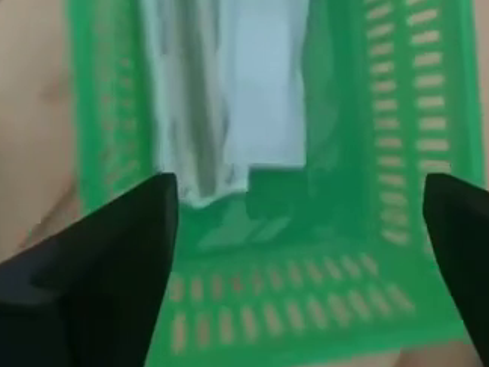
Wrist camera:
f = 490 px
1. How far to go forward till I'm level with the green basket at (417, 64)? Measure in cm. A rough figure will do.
Around 6 centimetres
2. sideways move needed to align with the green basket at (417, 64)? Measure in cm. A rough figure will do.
Right: 4 centimetres
